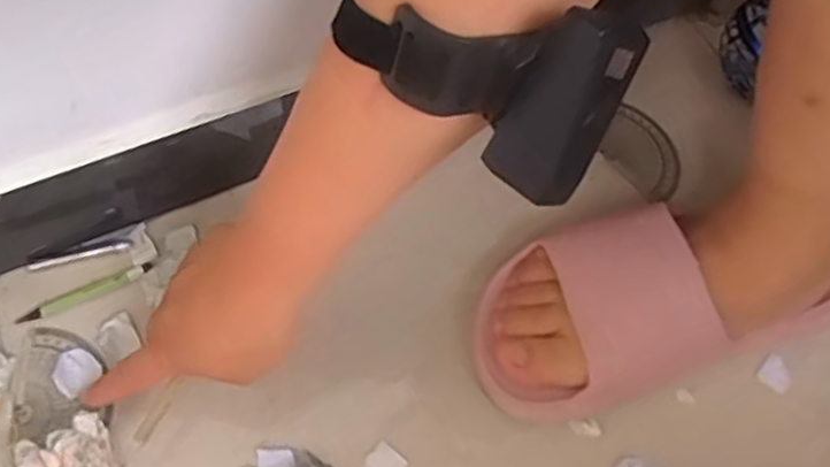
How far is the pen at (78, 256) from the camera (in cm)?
48.6
